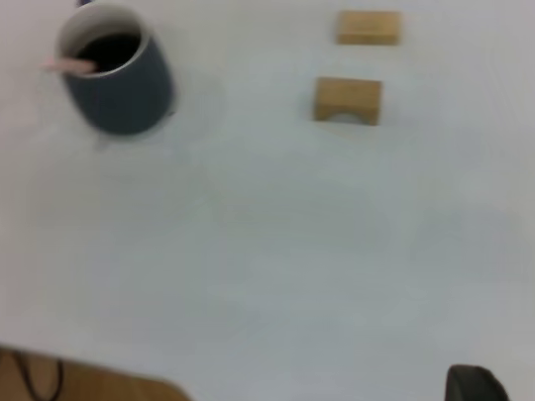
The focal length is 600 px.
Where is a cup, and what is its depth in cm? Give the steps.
Pixel: (124, 98)
Edges: (68, 90), (158, 46)
Size in the image = sqrt((158 - 68)^2 + (90 - 46)^2) = 100 px
True size: about 8.4 cm
Depth = focal length * true size / size in the image = 600 * 8.4 / 100 = 50.4 cm
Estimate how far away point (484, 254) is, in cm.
47.4
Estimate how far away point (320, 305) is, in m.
0.466
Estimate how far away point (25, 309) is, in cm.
48.6
